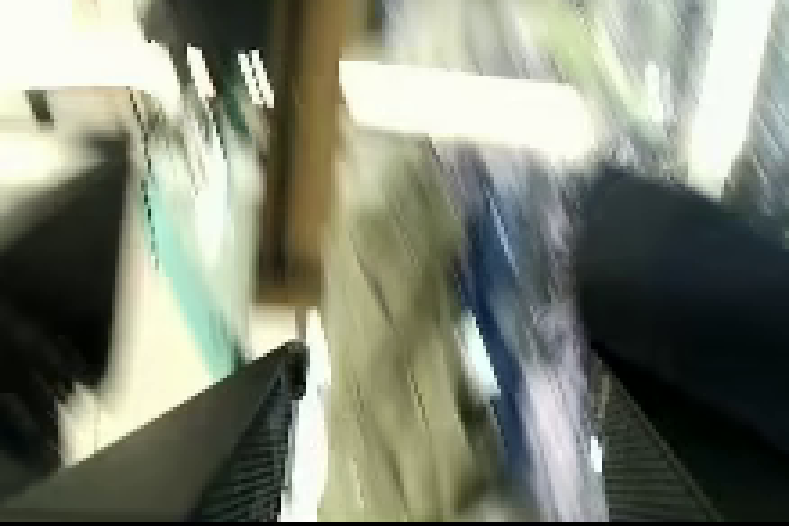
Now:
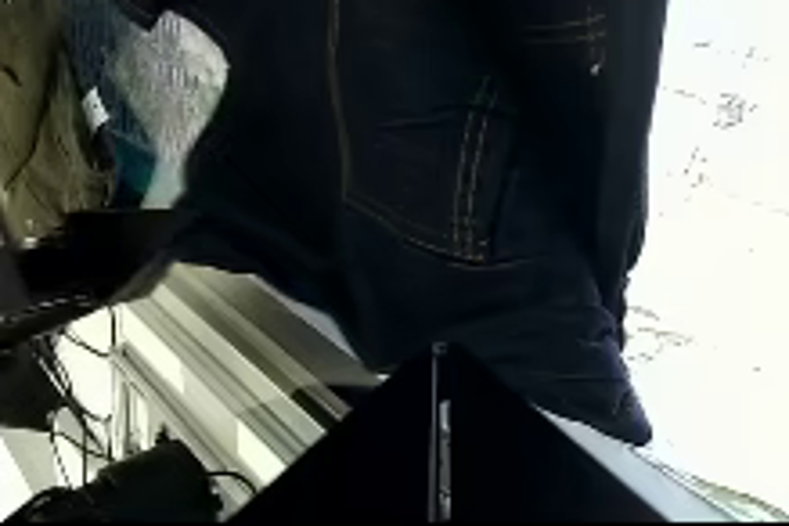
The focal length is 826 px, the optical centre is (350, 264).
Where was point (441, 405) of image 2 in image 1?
on the gripper
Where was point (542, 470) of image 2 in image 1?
on the gripper
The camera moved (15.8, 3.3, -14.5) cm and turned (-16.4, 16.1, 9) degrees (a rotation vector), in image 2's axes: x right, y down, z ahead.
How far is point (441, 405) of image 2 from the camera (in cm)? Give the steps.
Match in image 1: it moves with the camera, so can't triangulate
Depth ≈ 14.2 cm
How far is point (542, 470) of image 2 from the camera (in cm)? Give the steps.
Match in image 1: it moves with the camera, so can't triangulate
Depth ≈ 11.0 cm
